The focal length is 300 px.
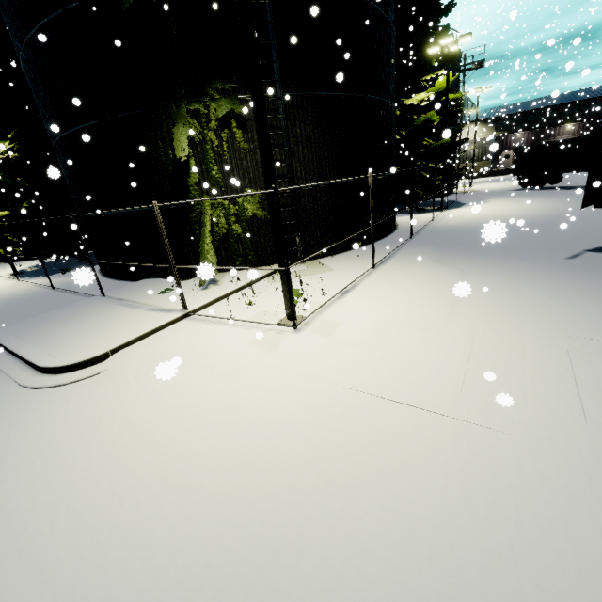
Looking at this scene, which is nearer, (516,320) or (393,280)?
(516,320)

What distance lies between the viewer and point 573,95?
46188mm

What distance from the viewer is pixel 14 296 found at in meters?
13.8

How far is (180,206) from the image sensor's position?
11.3m

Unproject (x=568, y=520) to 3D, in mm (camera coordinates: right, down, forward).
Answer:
(2525, 2072, 2840)

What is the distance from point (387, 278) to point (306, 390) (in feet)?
18.3

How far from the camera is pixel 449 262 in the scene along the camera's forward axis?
10.6m

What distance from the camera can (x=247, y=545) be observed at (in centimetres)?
298

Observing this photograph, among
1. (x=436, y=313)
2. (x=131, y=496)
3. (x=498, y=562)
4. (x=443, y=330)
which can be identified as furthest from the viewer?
(x=436, y=313)

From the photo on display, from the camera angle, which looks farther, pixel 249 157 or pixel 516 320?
pixel 249 157

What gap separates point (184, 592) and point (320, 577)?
123 centimetres

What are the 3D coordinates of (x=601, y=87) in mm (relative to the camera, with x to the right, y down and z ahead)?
(46521, -33125, 46594)

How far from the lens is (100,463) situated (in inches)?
165

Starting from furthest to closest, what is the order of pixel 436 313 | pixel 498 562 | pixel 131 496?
pixel 436 313 > pixel 131 496 > pixel 498 562

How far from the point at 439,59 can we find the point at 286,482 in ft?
86.5

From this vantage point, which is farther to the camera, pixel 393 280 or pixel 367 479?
pixel 393 280

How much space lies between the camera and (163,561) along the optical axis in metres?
2.95

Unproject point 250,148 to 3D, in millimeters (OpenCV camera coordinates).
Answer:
(-1797, -5459, 10750)

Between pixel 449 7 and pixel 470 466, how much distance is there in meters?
27.8

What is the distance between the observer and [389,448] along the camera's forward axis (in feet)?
12.6

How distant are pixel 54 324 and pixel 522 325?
12242 mm

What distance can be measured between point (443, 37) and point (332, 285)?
1871 cm

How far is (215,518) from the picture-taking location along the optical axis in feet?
10.7
